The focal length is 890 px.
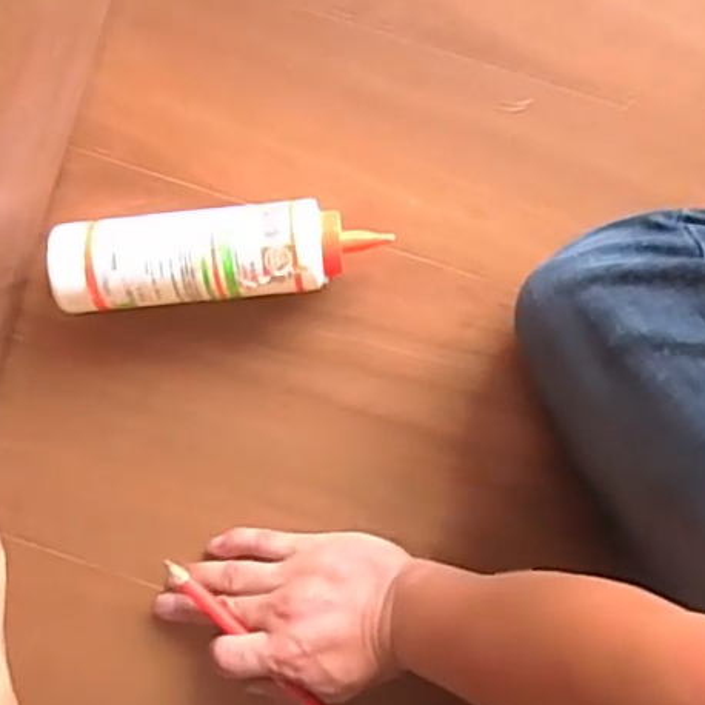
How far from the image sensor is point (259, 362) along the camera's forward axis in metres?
0.614

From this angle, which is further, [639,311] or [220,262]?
[220,262]

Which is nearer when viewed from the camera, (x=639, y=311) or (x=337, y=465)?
(x=639, y=311)

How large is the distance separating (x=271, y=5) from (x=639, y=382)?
1.113ft

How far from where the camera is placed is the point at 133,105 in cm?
57.6

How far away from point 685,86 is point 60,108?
0.413 metres

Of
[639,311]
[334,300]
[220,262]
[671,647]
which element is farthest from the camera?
[334,300]

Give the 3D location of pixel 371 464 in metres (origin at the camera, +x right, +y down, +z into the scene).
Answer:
(0.013, 0.075, 0.624)

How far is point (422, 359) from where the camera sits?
0.605 meters

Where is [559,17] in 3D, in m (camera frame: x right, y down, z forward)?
(0.139, -0.225, 0.581)

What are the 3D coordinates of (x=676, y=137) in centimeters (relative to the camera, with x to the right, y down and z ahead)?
(21.7, -14.5, 59.1)

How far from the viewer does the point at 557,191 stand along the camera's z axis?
59.3cm

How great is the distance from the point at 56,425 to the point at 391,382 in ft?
0.772

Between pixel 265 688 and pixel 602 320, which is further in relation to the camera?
pixel 265 688

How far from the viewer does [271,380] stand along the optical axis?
24.25 inches

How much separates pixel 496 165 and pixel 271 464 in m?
0.256

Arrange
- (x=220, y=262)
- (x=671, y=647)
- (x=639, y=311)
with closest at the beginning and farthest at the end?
1. (x=671, y=647)
2. (x=639, y=311)
3. (x=220, y=262)

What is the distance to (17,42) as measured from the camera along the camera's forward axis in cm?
46.7

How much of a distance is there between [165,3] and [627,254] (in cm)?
34.0

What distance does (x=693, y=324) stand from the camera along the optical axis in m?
0.451

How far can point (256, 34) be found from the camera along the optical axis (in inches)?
22.71

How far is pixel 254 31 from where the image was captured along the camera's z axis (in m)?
0.577

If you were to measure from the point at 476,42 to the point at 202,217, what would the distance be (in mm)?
217
